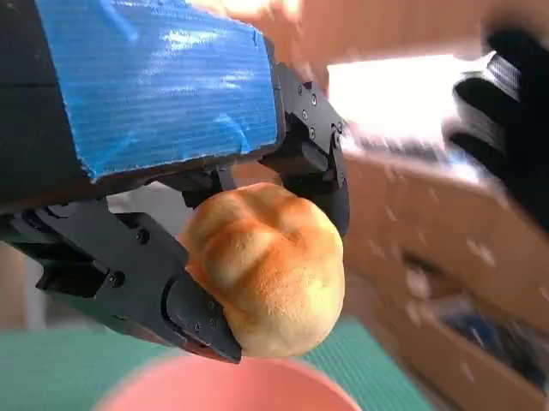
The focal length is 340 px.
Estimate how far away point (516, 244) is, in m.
1.518
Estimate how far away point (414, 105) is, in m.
2.232
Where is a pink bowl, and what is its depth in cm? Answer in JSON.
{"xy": [187, 381], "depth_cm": 27.4}
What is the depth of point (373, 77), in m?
2.588
